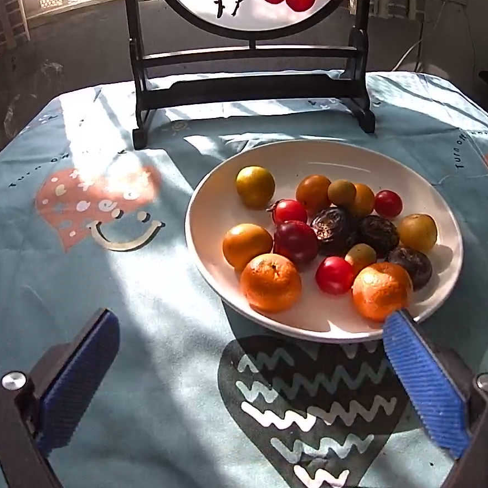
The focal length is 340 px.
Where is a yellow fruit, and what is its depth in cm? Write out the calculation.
Position in the image: (255, 185)
Edges: (255, 166), (255, 209)
Size in pixels = 209 - 166 = 43 px
Actual size ≈ 4.2 cm
Depth = focal length · actual size / size in pixels = 340 · 4.2 / 43 = 33.2 cm
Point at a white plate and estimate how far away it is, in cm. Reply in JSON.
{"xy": [319, 317], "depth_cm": 24.8}
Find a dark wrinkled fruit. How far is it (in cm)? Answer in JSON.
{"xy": [415, 262], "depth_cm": 25.8}
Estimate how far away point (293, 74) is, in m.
0.501
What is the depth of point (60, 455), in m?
0.166
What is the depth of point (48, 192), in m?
0.359
